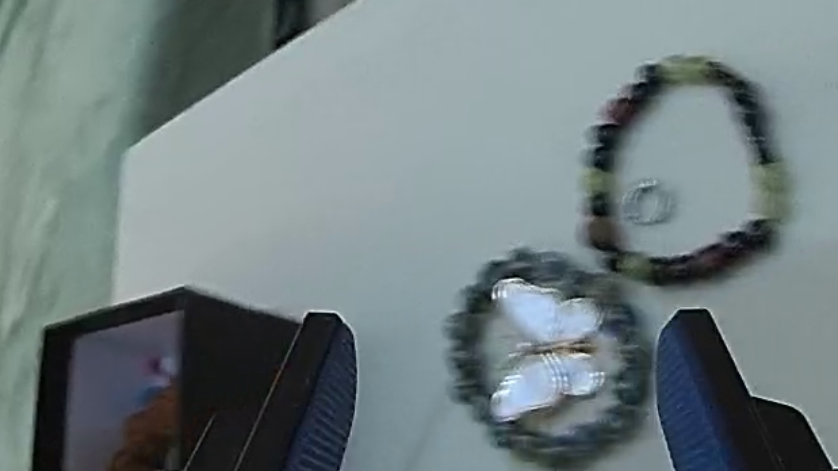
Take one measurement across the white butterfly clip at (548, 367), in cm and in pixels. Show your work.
Actual span ≈ 3.4 cm
Endpoints: (548, 411), (549, 290)
Span in pixels = √((549 − 548)² + (411 − 290)²) = 121 px
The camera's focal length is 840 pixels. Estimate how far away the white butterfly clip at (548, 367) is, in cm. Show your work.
Depth = focal length × actual span / span in pixels = 840 × 3.4 / 121 = 23.6 cm
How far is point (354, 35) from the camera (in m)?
0.332
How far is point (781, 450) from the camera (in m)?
0.082
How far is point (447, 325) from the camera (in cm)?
25.3
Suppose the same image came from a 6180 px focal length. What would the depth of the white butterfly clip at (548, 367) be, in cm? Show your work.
Depth = focal length × actual span / span in pixels = 6180 × 3.4 / 121 = 173.7 cm
